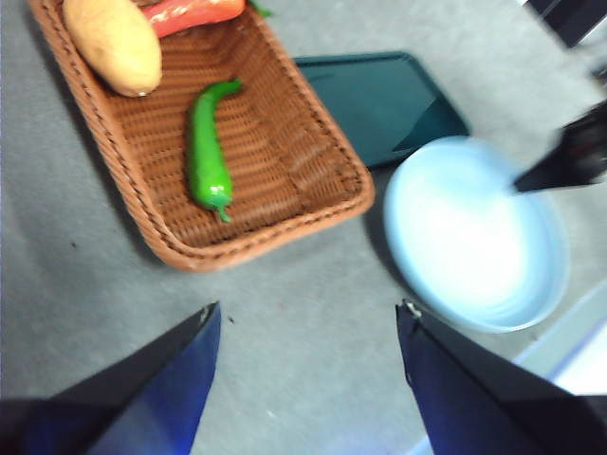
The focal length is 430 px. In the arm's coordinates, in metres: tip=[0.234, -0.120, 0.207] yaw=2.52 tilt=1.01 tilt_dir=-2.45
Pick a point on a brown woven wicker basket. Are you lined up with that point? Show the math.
Brown woven wicker basket: at (313, 142)
Going straight down, the gripper lands at: (200, 427)
Error right in the picture ~ 0.061 m
Error up in the picture ~ 0.232 m
Picture right, in the arm's axes = (cos(yaw), sin(yaw)) = (cos(2.52), sin(2.52)) = (-0.813, 0.582)
Picture up, in the arm's axes = (-sin(yaw), cos(yaw)) = (-0.582, -0.813)
Move = error right * picture right + error up * picture up = 0.061 * (-0.813, 0.582) + 0.232 * (-0.582, -0.813) = (-0.185, -0.153) m
Goal = tip + move = (0.234, -0.120) + (-0.185, -0.153) = (0.049, -0.273) m
Distance to move = sqrt((-0.185)**2 + (-0.153)**2) = 0.240 m
Lined up (within 0.02 m)? 0.240 >= 0.02, so no
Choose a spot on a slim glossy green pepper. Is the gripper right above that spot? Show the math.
Slim glossy green pepper: at (206, 152)
Going straight down, the gripper lands at: (200, 427)
Error right in the picture ~ -0.031 m
Error up in the picture ~ 0.192 m
Picture right, in the arm's axes = (cos(yaw), sin(yaw)) = (cos(2.52), sin(2.52)) = (-0.813, 0.582)
Picture up, in the arm's axes = (-sin(yaw), cos(yaw)) = (-0.582, -0.813)
Move = error right * picture right + error up * picture up = -0.031 * (-0.813, 0.582) + 0.192 * (-0.582, -0.813) = (-0.087, -0.174) m
Goal = tip + move = (0.234, -0.120) + (-0.087, -0.174) = (0.147, -0.294) m
Distance to move = sqrt((-0.087)**2 + (-0.174)**2) = 0.195 m
Lined up (within 0.02 m)? 0.195 >= 0.02, so no
